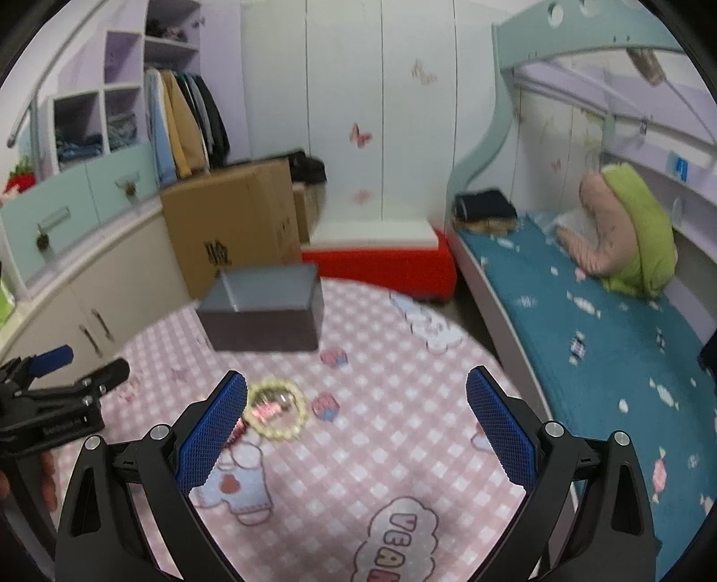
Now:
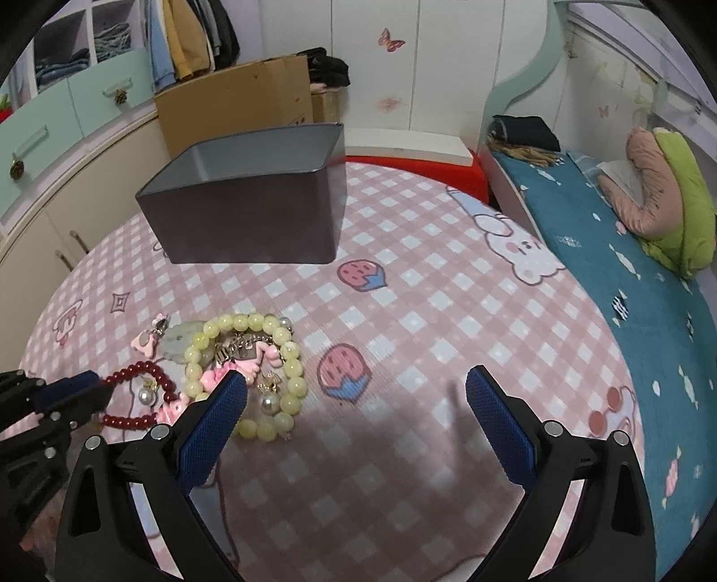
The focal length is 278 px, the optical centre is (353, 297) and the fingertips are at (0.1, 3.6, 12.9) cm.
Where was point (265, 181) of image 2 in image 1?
[276, 312]
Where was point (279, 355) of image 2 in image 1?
[292, 399]
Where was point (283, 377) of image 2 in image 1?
[295, 410]
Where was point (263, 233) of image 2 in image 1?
[277, 336]
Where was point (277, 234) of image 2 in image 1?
[285, 337]
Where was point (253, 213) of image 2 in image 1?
[271, 327]
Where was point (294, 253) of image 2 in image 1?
[295, 346]
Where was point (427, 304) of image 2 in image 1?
[370, 370]
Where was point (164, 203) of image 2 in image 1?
[212, 318]
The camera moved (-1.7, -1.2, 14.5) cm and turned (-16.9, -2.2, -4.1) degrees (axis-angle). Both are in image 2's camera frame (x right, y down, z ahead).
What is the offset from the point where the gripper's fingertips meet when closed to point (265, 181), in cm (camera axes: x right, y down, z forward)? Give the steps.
Match in image 1: (276, 312)
Lens distortion: too large to triangulate
Estimated depth ≈ 13.8 cm
Right of the camera ≈ -4.9 cm
Down from the camera ≈ -6.4 cm
From the fingertips = (right, down, depth) - fingertips = (-4.9, -6.4, 13.8) - (0.1, 3.6, 12.9) = (-5.0, -10.0, 0.9) cm
Between the fingers? no
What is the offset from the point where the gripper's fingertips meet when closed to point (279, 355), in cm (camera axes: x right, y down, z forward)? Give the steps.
Match in image 1: (292, 399)
Lens distortion: too large to triangulate
Estimated depth ≈ 14.0 cm
Right of the camera ≈ -3.9 cm
Down from the camera ≈ 3.0 cm
From the fingertips = (right, down, depth) - fingertips = (-3.9, 3.0, 14.0) - (0.1, 3.6, 12.9) = (-4.0, -0.6, 1.1) cm
Between the fingers? maybe
